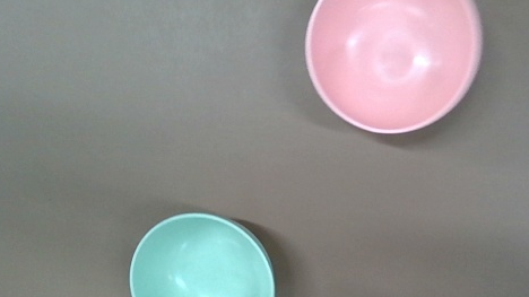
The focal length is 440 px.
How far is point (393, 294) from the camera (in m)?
0.435
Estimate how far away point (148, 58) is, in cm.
41.9
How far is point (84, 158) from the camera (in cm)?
44.3
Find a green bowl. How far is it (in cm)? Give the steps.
Pixel: (202, 276)
Opposite edges: (130, 285), (274, 285)
Apparent size = 274 - 130 = 144 px
Actual size ~ 13.5 cm
Distance from the camera = focal length * actual size / apparent size = 440 * 13.5 / 144 = 41.2 cm
